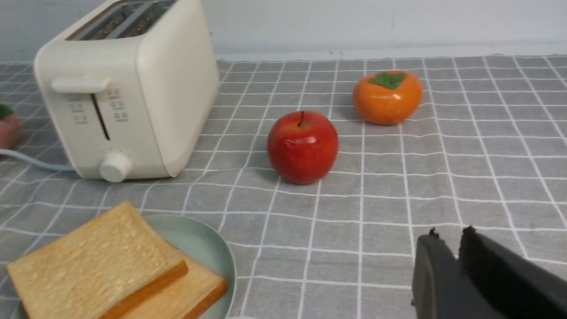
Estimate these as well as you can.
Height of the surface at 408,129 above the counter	0.0 cm
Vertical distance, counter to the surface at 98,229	3.5 cm
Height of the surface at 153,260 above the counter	3.3 cm
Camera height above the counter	30.1 cm
